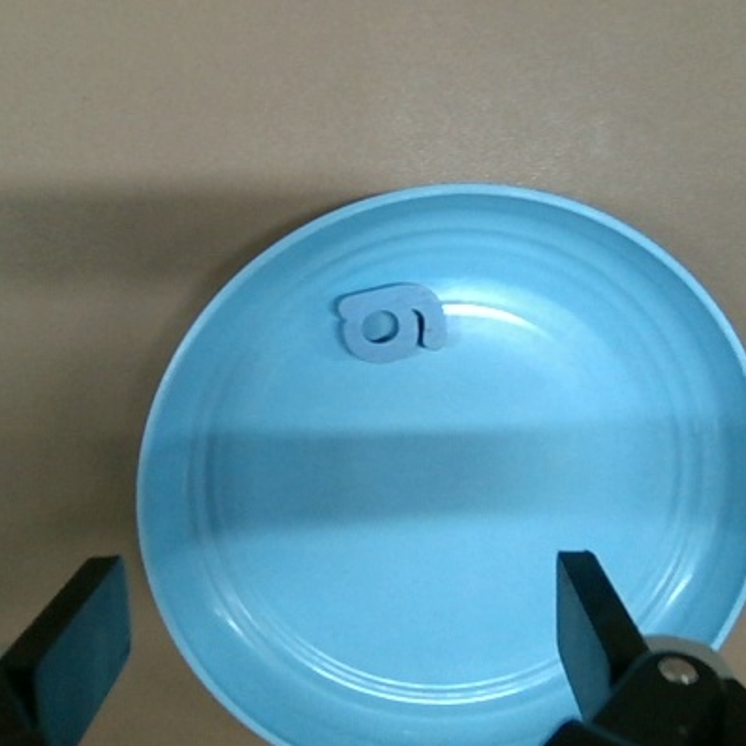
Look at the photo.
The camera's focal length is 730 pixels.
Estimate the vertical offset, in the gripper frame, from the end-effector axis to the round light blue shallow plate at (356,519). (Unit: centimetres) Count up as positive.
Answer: -2.3
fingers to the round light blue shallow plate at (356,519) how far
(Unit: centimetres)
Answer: 7.9
